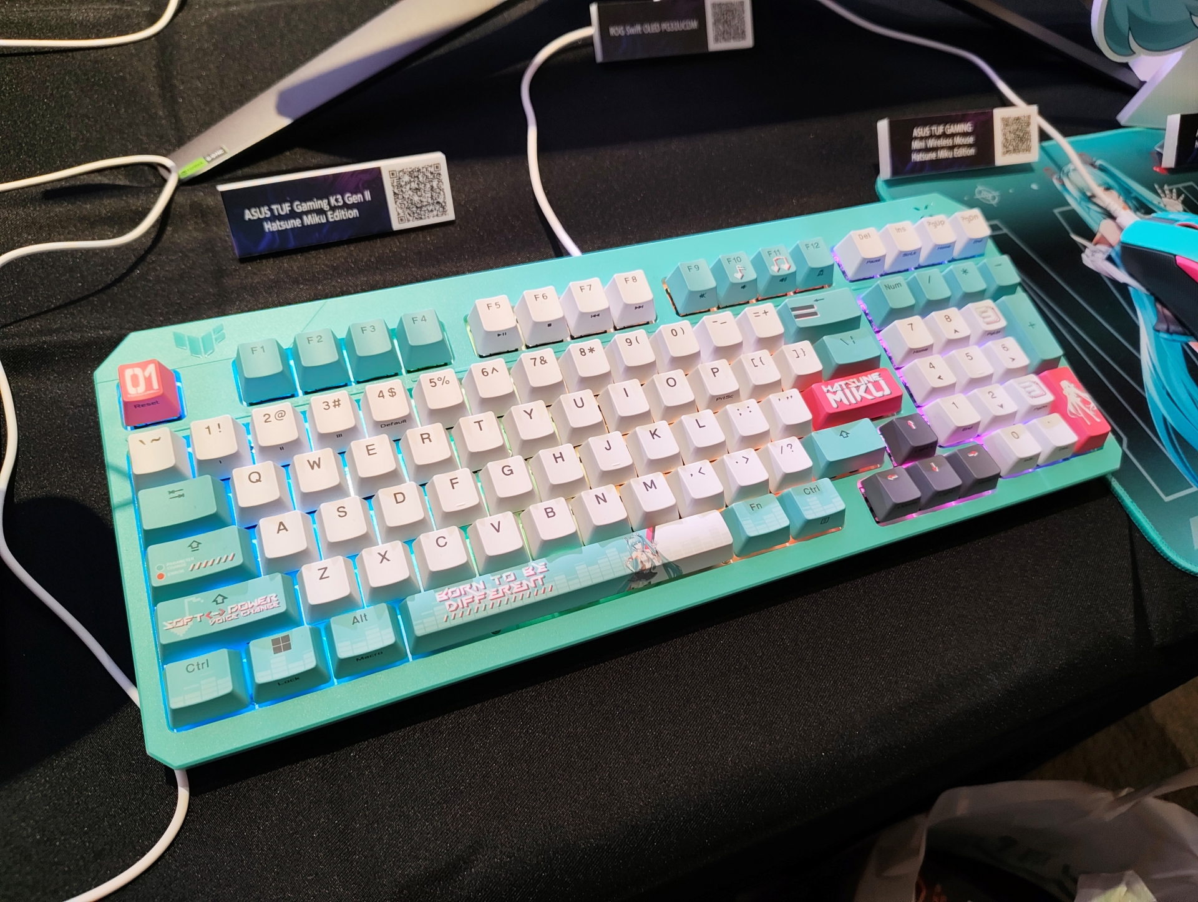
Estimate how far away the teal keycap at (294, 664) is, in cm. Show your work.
Endpoints: (252, 672), (325, 653)
True size ≈ 2.3 cm
Size in pixels = √((325 - 252)² + (672 - 653)²) = 75 px
Focal length ≈ 830 px
Distance = focal length · true size / size in pixels = 830 · 2.3 / 75 = 25.5 cm
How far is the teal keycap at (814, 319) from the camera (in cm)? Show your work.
Endpoints: (782, 323), (861, 310)
True size ≈ 3.4 cm
Size in pixels = √((861 - 782)² + (323 - 310)²) = 80 px
Distance = focal length · true size / size in pixels = 830 · 3.4 / 80 = 35.3 cm
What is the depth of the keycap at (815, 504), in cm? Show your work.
Endpoints: (787, 516), (841, 499)
True size ≈ 2.2 cm
Size in pixels = √((841 - 787)² + (516 - 499)²) = 57 px
Distance = focal length · true size / size in pixels = 830 · 2.2 / 57 = 32.0 cm
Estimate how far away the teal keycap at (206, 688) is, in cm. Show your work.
Endpoints: (166, 697), (244, 676)
True size ≈ 2.4 cm
Size in pixels = √((244 - 166)² + (697 - 676)²) = 81 px
Distance = focal length · true size / size in pixels = 830 · 2.4 / 81 = 24.6 cm
